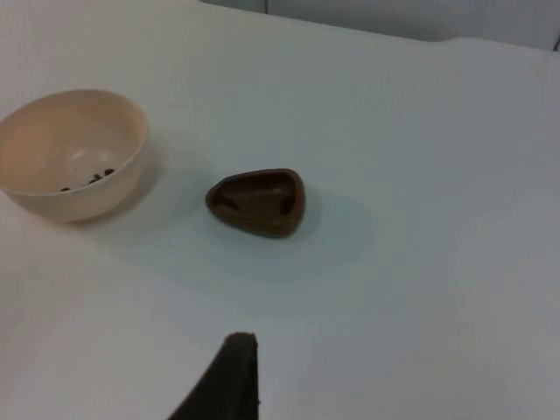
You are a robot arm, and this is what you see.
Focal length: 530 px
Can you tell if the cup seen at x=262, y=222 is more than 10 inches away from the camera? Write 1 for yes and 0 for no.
1
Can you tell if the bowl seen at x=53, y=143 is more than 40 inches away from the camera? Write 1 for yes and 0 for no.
0
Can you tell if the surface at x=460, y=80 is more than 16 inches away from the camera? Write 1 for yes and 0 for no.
1
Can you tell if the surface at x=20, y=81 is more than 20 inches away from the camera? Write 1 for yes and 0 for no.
1
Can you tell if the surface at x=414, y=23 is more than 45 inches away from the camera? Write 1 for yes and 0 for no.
0
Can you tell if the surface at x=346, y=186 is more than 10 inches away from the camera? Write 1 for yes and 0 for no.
1
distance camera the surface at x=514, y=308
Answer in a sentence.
Measured from the camera, the surface at x=514, y=308 is 17.4 inches away.
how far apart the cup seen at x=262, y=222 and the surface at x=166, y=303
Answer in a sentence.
The vector from the cup seen at x=262, y=222 to the surface at x=166, y=303 has a length of 4.3 inches.
